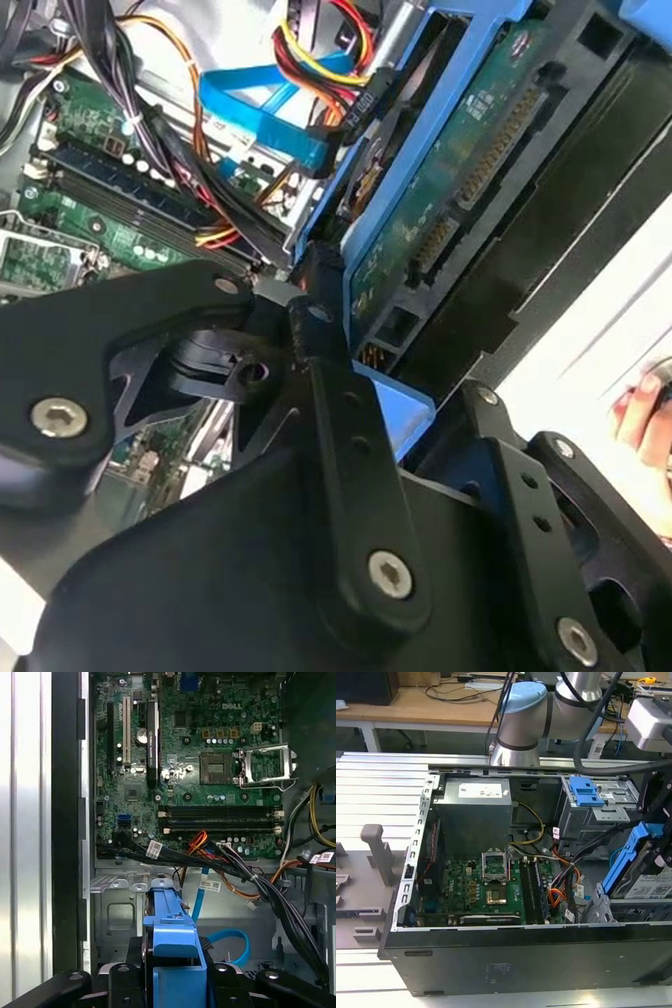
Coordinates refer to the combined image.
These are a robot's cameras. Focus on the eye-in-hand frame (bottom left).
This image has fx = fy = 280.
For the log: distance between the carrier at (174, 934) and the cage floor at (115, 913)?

roughly 270 millimeters

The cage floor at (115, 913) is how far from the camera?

Approximately 368 millimeters.

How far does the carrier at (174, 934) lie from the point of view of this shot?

Roughly 116 millimeters.

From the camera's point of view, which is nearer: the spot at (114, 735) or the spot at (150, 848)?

The nearer one is the spot at (150, 848).

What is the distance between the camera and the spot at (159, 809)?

Roughly 347 millimeters.

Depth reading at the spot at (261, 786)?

The spot at (261, 786) sits about 375 millimeters away.

